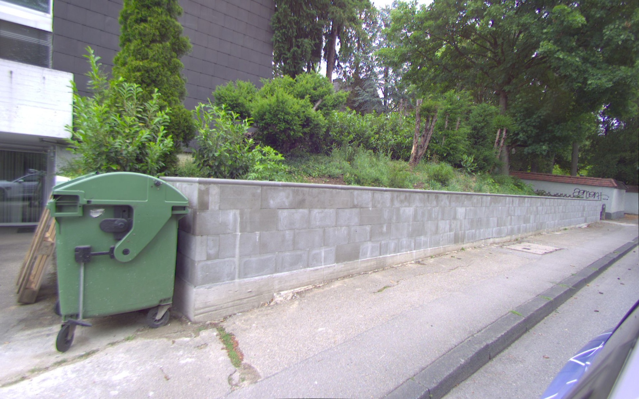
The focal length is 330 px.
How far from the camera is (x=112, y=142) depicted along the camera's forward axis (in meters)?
4.15

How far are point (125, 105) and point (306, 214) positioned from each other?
9.84 feet

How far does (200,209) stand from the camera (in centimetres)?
330

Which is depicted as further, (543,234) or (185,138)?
(543,234)

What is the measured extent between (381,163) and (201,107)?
5.03 meters

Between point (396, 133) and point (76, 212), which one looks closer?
point (76, 212)

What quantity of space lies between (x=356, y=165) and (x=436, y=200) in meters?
2.35

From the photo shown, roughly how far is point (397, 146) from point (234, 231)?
361 inches

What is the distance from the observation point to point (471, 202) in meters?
7.22

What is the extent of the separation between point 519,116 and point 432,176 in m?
10.9

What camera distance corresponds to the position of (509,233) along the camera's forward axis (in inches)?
347

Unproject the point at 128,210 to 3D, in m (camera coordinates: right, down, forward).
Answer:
(-1.60, 0.13, 2.83)

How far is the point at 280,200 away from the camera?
13.0 feet

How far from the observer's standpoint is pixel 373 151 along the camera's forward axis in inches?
387

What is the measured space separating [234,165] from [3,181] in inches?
298

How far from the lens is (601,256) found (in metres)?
7.27

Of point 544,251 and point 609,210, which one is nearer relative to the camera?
point 544,251

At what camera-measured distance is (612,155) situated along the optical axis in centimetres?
1978

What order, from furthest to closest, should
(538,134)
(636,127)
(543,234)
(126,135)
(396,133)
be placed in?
(636,127), (538,134), (396,133), (543,234), (126,135)

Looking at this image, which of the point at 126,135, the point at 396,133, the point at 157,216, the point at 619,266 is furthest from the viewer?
the point at 396,133

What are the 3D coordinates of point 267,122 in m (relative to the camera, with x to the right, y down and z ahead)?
(-0.95, -1.39, 6.54)

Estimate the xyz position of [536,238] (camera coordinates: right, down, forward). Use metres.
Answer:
(6.24, 1.16, 9.30)

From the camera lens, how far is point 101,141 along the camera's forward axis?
13.0 feet
